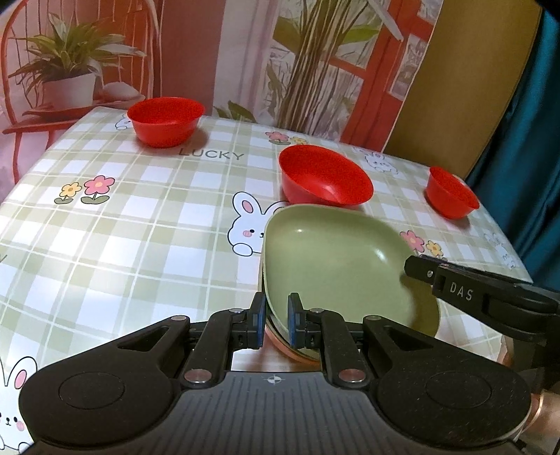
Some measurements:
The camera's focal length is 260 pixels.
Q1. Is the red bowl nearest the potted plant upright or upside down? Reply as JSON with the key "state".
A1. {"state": "upright"}

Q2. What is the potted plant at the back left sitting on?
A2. a red chair

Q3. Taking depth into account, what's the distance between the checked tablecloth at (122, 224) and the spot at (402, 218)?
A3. 36 cm

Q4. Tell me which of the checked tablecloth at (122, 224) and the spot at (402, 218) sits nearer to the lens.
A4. the checked tablecloth at (122, 224)

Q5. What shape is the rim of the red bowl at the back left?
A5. round

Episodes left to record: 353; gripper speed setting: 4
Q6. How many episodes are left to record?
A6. There are 353 episodes left to record.

